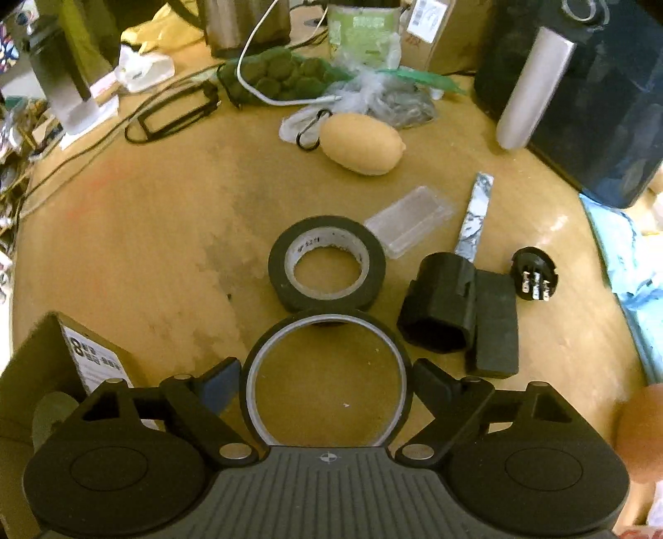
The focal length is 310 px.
- Can you tell how far the black plastic housing at (444,307) is from the camera? Reply in plain English.
- It's roughly 5.8 in from the lens.
- Can you tell how far the wooden table at (145,249) is from the camera? Reply in plain English.
- It's roughly 8.6 in from the lens.
- Can you tell how far the cardboard box at (95,361) is from the camera? Reply in plain English.
- It's roughly 4.7 in from the lens.
- Can you tell how far the marbled strip at (475,216) is from the camera? Reply in plain English.
- It's roughly 8.4 in from the lens.
- Can you tell how far the black block at (495,328) is from the camera? Reply in plain English.
- It's roughly 6.6 in from the lens.
- Can you tell how far the round connector at (535,276) is from the camera? Reply in plain English.
- It's roughly 7.0 in from the lens.
- How far off is point (179,87) from whoever took this picture? Reply in plain English.
- It's about 14.0 in away.
